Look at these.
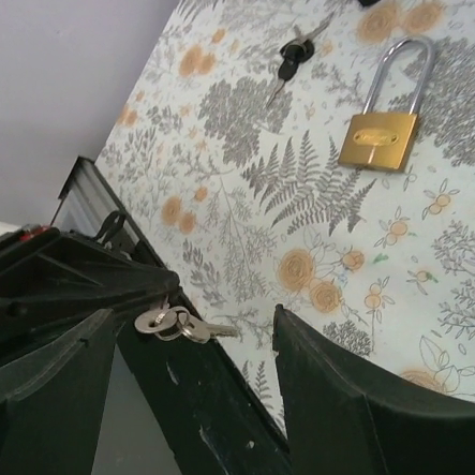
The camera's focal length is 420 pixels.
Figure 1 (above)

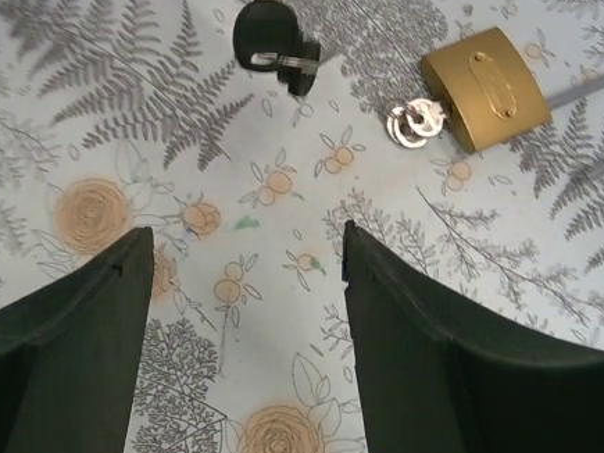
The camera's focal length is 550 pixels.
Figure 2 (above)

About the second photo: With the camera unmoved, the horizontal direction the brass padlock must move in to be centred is left.
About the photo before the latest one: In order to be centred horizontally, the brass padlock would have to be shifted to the left.
